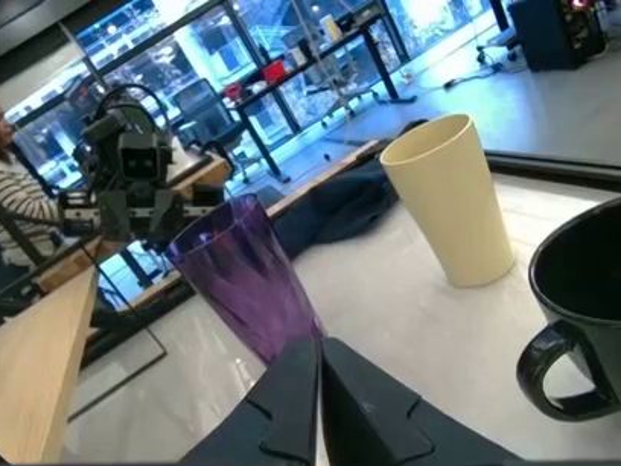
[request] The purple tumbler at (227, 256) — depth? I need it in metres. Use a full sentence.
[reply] The purple tumbler at (227, 256) lies at roughly 0.377 metres from the camera.
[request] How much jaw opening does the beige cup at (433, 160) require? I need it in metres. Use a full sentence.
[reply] The breadth of the beige cup at (433, 160) is about 0.063 metres.
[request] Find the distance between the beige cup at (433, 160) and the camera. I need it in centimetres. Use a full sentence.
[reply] The camera is separated from the beige cup at (433, 160) by 37.2 centimetres.
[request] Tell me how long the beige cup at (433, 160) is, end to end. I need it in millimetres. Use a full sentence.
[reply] The estimated length of the beige cup at (433, 160) is 145 millimetres.
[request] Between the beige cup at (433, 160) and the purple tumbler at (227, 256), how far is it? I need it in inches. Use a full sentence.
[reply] Measured in 3D, the distance from the purple tumbler at (227, 256) to the beige cup at (433, 160) is 6.7 inches.
